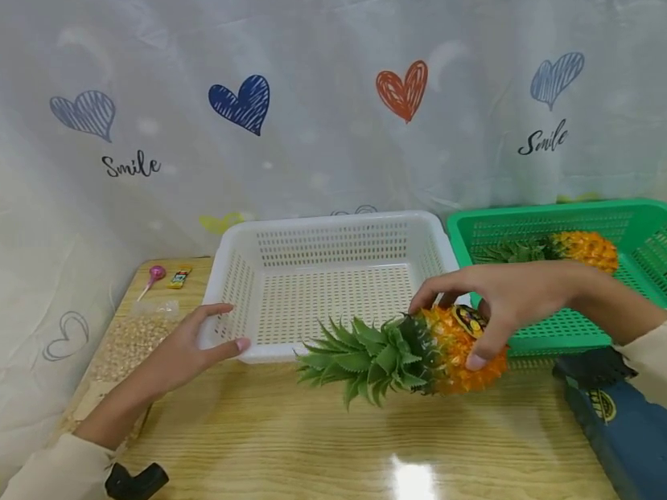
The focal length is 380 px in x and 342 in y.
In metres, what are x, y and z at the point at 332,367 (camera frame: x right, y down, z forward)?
(-0.001, 0.111, 0.326)

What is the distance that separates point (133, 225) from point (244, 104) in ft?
1.067

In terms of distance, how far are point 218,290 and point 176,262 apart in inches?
8.68

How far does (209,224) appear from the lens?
0.659 meters

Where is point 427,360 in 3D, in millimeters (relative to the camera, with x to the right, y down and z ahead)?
(84, 110, 340)

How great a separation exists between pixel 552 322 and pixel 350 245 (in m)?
0.322

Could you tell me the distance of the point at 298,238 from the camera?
0.647 m

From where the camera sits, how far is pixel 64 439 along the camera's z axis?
357 mm

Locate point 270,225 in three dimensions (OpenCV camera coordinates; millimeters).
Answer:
(-105, -46, 638)

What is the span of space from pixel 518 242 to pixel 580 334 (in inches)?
7.30

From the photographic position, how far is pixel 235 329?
55.1 centimetres

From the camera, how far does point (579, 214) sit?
600 millimetres

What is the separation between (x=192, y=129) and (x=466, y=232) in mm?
435

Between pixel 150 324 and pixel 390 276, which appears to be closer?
pixel 150 324

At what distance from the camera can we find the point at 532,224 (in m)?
0.612

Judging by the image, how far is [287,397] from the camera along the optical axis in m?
0.521

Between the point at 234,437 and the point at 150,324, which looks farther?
the point at 150,324

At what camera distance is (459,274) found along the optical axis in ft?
1.159

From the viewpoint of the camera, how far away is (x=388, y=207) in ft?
2.067

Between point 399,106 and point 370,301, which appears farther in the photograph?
point 370,301

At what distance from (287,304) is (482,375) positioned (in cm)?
35.5
